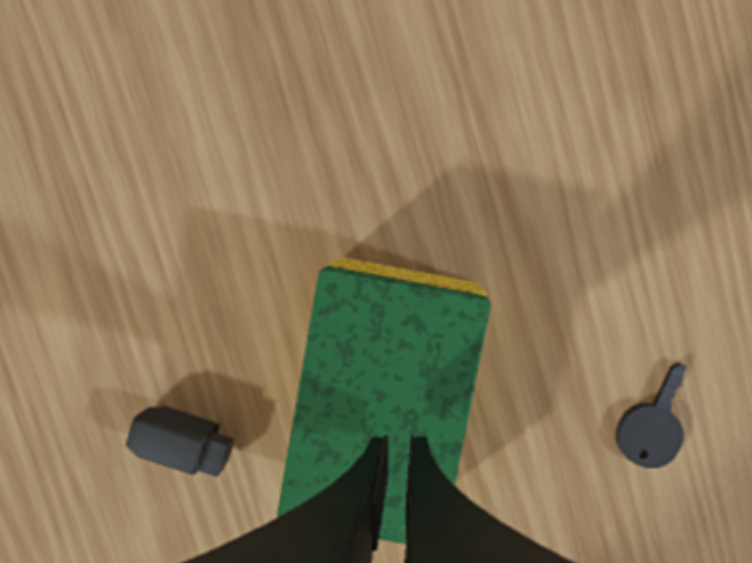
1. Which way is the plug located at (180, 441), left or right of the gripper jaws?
Left
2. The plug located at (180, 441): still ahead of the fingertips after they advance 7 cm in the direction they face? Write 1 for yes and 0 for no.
0
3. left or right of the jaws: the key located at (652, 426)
Right
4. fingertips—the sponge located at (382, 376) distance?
2.5 cm
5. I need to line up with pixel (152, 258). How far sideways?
10.4 cm left
